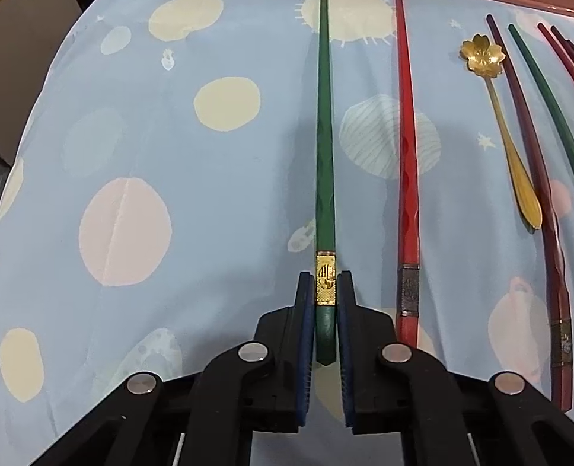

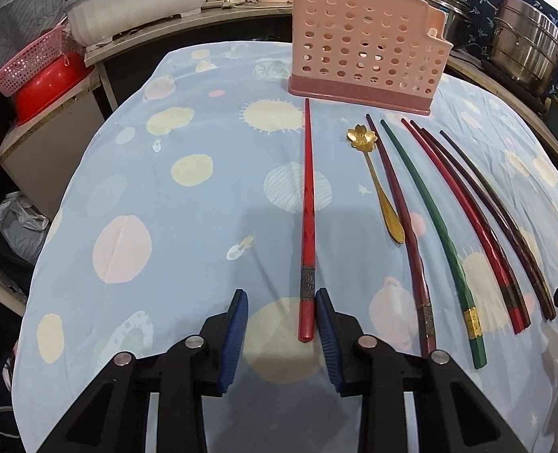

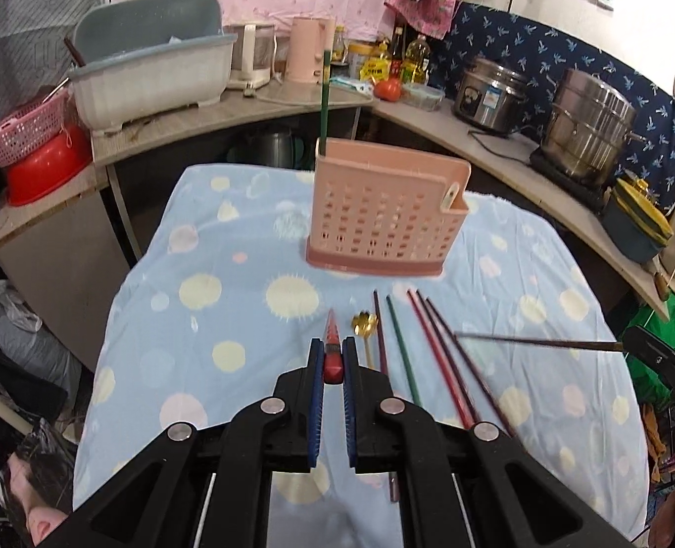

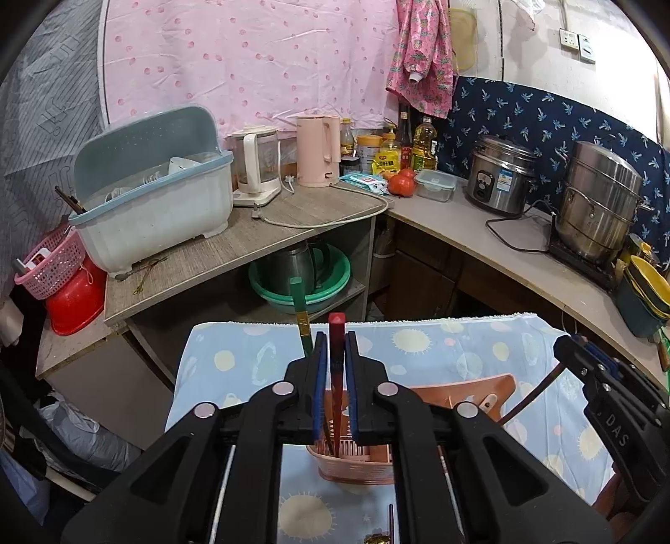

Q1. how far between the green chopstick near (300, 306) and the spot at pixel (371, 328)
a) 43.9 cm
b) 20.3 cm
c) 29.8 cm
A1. c

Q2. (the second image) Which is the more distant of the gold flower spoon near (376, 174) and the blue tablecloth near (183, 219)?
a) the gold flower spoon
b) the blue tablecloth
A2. a

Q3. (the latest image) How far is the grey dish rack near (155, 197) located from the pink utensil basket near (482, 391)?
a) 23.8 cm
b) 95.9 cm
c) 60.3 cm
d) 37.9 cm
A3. c

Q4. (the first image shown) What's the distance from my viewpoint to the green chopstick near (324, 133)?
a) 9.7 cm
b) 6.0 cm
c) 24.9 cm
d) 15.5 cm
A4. d

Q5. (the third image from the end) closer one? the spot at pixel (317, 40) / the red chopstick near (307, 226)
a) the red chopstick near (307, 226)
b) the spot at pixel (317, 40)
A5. a

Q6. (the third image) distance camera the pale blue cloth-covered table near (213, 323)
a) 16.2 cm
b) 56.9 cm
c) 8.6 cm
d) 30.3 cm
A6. d

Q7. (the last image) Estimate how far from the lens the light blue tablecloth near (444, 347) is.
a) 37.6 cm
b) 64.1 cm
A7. a

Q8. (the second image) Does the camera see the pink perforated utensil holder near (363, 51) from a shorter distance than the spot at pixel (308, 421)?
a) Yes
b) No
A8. b

